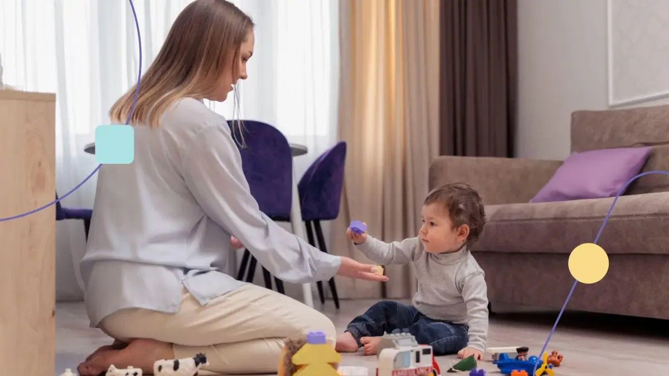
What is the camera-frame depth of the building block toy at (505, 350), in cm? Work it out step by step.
Edge pixels: (485, 353), (517, 351)
True size parallel to the image plane ≈ 7.7 cm
Apparent size = √((517 - 485)² + (353 - 351)²) = 32 px
Focal length ≈ 760 px
Distance = focal length · true size / apparent size = 760 · 7.7 / 32 = 182.9 cm
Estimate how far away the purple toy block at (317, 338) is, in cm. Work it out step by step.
Edge pixels: (306, 338), (326, 337)
True size parallel to the image plane ≈ 3.1 cm
Apparent size = √((326 - 306)² + (338 - 337)²) = 20 px
Distance = focal length · true size / apparent size = 760 · 3.1 / 20 = 117.8 cm
